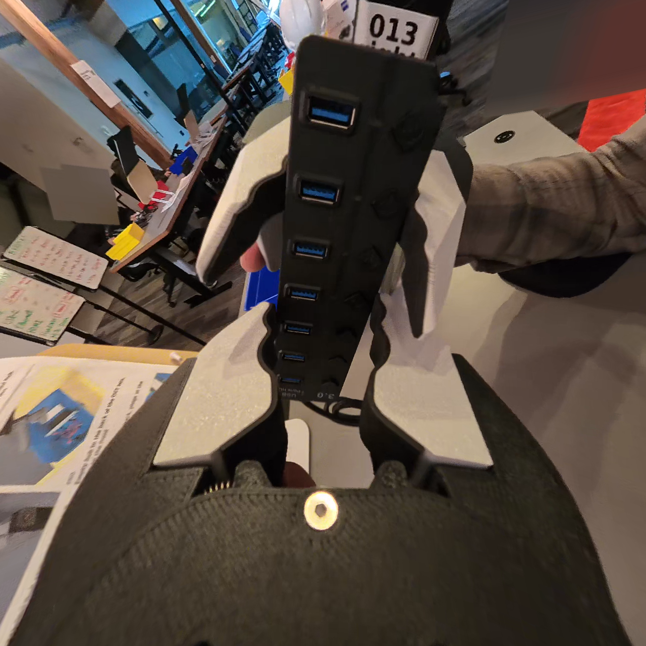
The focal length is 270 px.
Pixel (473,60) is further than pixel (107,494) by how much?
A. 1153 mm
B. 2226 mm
B
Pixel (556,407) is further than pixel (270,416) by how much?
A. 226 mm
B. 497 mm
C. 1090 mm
A
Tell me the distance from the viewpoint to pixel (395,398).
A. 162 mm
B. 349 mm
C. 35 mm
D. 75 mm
D
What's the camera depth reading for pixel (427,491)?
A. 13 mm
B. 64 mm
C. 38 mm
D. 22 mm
B
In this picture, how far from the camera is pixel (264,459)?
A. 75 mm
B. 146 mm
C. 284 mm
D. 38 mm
A
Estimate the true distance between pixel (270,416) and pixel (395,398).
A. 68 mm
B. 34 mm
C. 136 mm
B
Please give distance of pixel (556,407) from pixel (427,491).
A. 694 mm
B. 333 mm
B
